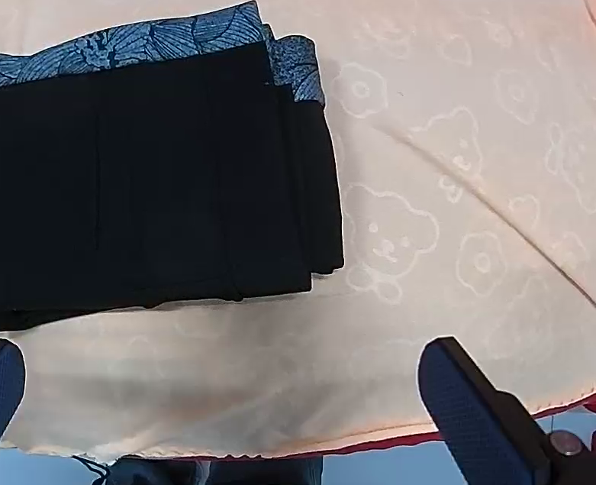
Going straight from the surface at column 412, row 476 to the surface at column 137, row 483 covers 0.52 meters.
The actual distance between the surface at column 367, row 260 and the surface at column 131, row 8 is close to 0.31 meters.
The camera sees the surface at column 137, row 483 at a depth of 0.58 meters.
The surface at column 412, row 476 lies at roughly 0.82 meters from the camera.
The photo places the surface at column 223, row 69 at a depth of 0.29 meters.
The depth of the surface at column 230, row 166 is 0.28 meters.
The surface at column 228, row 208 appears at a camera distance of 0.28 meters.
